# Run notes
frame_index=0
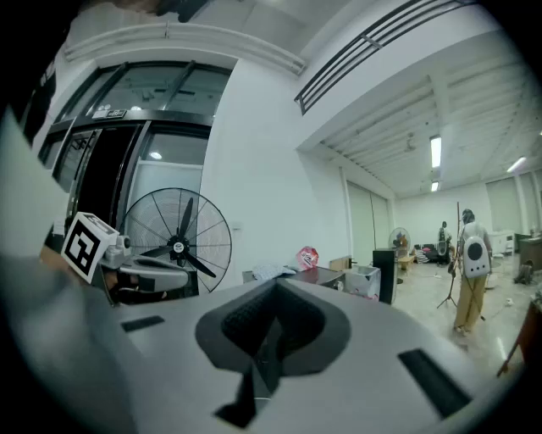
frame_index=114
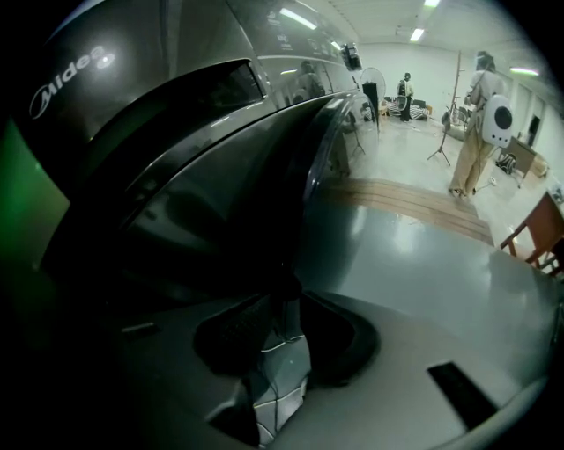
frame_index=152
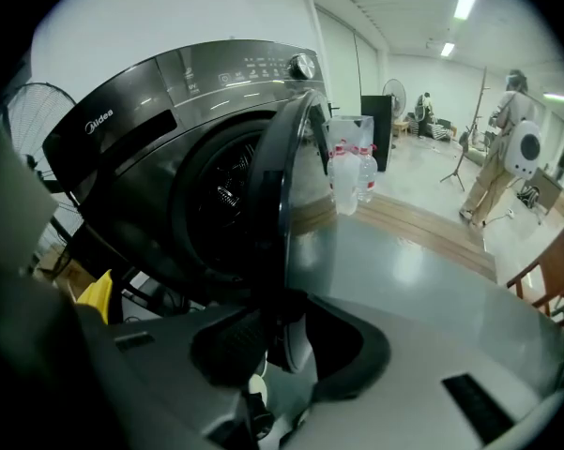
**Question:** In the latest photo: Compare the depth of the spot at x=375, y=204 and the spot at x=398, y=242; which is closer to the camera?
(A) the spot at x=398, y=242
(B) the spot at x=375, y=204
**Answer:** (A)

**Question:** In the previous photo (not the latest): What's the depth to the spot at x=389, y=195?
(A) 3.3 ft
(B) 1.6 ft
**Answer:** (A)

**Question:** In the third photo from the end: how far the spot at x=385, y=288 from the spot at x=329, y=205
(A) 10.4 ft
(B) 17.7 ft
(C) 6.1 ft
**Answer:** (C)

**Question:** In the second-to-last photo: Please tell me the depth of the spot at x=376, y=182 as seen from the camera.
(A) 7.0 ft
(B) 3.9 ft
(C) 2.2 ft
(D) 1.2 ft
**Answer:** (B)

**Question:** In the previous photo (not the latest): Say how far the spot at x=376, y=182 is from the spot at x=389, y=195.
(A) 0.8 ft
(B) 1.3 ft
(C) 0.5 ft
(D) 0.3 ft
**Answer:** (A)

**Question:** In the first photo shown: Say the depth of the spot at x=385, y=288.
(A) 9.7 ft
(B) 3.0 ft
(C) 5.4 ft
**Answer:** (C)

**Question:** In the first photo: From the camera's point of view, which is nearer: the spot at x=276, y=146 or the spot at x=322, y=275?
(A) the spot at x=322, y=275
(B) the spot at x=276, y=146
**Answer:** (A)

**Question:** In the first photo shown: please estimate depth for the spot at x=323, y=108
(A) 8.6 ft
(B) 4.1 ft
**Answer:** (B)

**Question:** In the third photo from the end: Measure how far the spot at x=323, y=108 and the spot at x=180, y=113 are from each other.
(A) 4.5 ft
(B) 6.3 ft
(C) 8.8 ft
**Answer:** (B)

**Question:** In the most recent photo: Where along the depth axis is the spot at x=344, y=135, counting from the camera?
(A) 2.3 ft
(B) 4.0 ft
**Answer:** (B)

